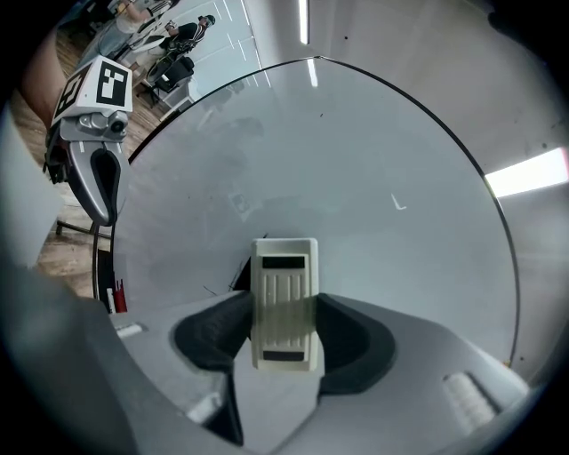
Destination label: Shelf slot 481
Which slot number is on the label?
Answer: Slot 481
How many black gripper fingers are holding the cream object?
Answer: Two fingers
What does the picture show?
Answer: A gripper holds a cream, ridged rectangular object over a glossy white surface, with another gripper at the left and a person in the background.
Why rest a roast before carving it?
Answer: Resting helps the meat keep more of its juices when it is cut.
Are the camera and the spot at pixel (346, 285) separated by more than 0.08 meters? Reply YES or NO.
Answer: YES
Are the camera and the spot located at (284, 301) separated by more than 0.2 meters? Reply YES or NO.
Answer: NO
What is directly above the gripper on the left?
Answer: A white block with black square markers
